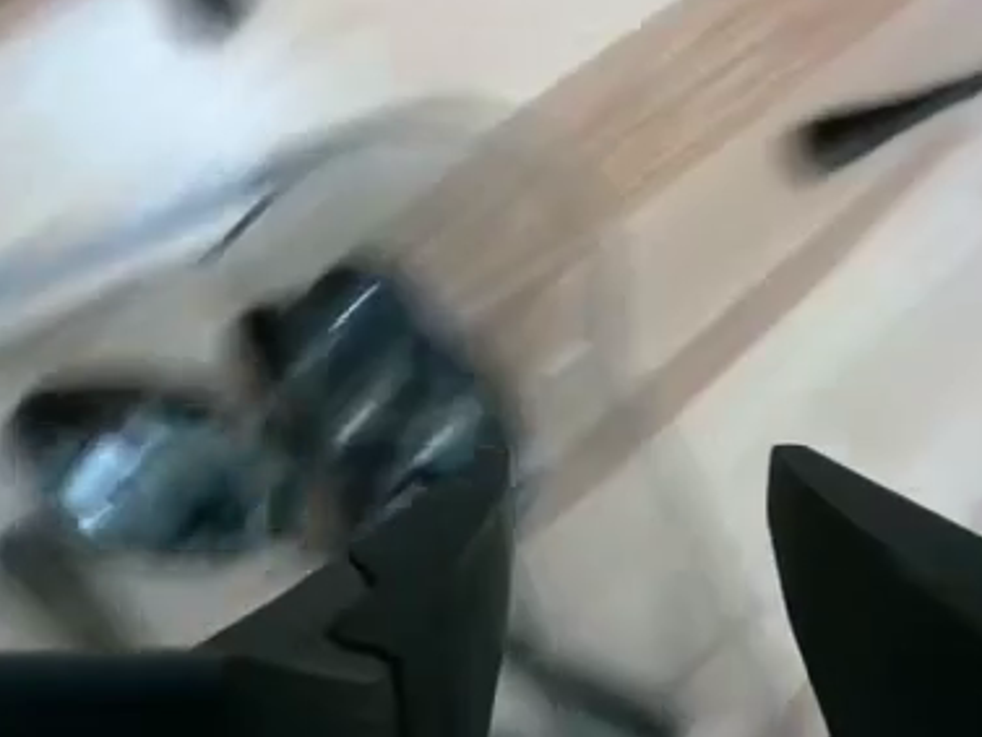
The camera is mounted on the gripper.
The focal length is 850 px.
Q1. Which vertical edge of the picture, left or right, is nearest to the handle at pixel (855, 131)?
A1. right

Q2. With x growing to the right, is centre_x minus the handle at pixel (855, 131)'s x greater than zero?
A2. no

